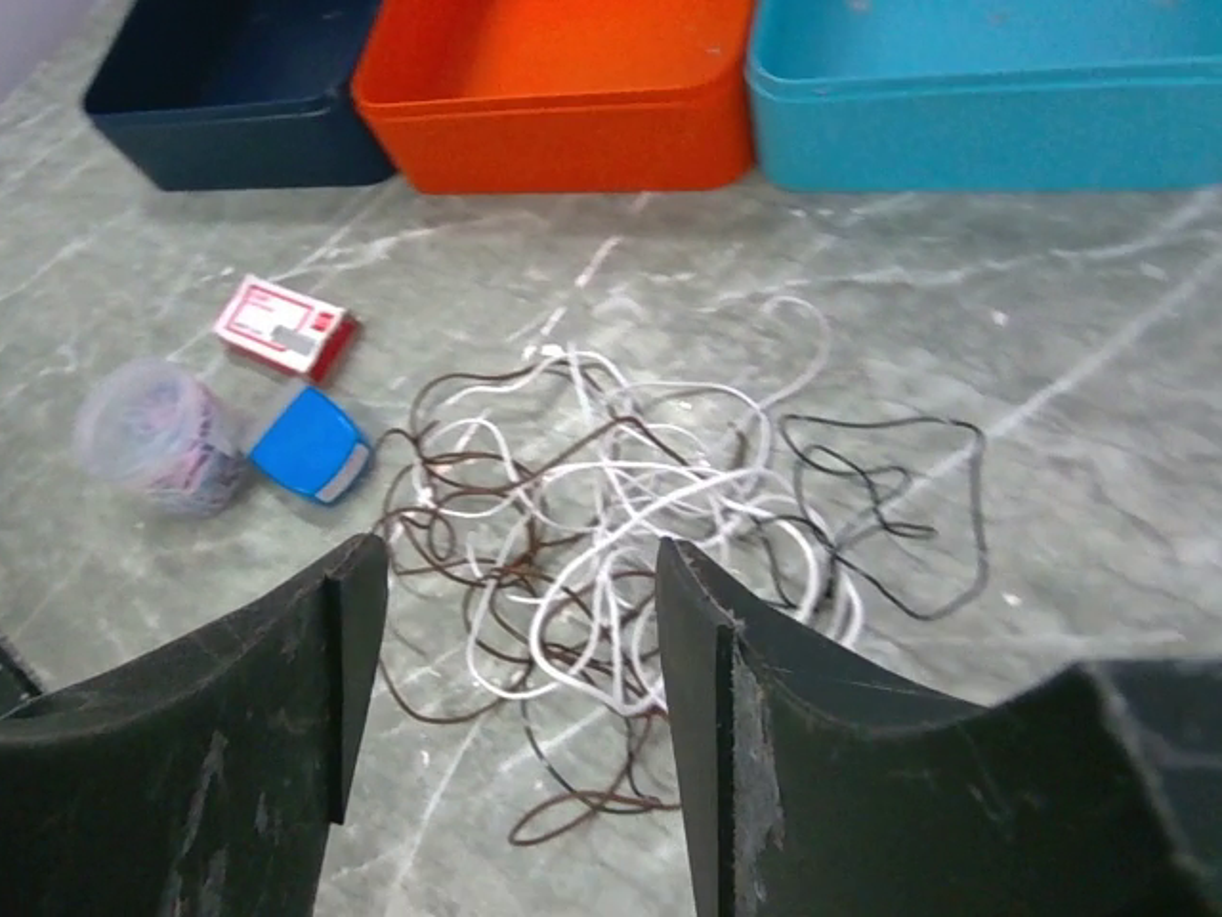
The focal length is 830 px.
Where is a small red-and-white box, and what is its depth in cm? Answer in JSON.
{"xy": [291, 333], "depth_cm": 39.8}
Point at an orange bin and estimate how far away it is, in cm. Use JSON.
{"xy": [499, 65], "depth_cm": 45.1}
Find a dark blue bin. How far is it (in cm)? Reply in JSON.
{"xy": [218, 109], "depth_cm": 41.4}
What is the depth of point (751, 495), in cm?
31.4
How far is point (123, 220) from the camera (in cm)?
50.2
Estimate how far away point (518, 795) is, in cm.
29.5
